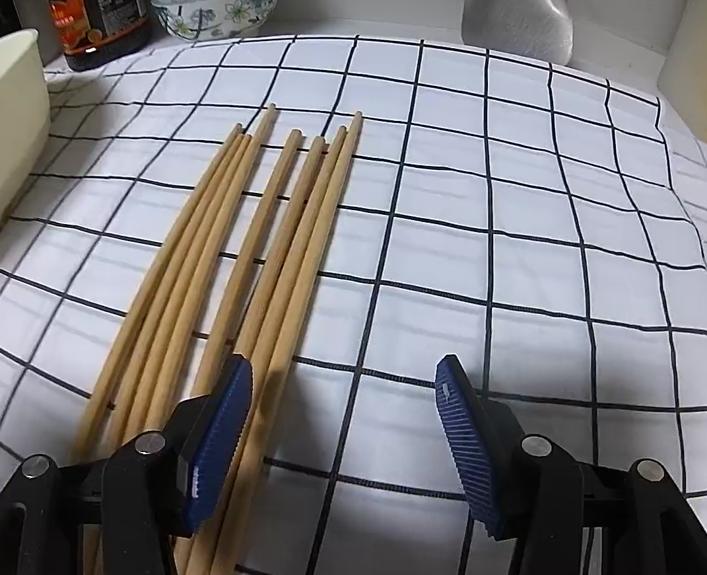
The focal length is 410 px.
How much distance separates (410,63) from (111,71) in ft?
0.835

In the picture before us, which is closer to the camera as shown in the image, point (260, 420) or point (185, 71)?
point (260, 420)

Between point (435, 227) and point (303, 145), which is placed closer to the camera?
point (435, 227)

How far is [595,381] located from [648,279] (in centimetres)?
6.9

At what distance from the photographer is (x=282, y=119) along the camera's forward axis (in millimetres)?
228

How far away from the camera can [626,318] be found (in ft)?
0.503

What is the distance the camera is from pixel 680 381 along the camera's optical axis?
0.440ft

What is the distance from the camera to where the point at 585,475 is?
0.071 metres

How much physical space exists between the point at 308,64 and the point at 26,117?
0.197 metres

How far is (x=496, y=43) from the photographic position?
0.254m

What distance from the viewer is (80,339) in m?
0.146

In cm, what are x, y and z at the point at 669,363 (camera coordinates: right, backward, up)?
(14.2, -13.9, -3.5)

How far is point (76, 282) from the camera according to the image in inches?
6.36

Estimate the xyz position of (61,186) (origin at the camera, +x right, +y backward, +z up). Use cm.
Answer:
(-18.3, -20.1, 6.2)

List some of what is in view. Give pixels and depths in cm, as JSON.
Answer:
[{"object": "checked cloth", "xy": [507, 245], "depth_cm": 17.6}, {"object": "steel spatula", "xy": [517, 0], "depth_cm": 23.2}]

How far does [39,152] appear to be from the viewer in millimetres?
206

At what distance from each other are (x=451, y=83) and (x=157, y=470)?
0.867 feet

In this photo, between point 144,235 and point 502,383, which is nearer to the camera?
point 502,383
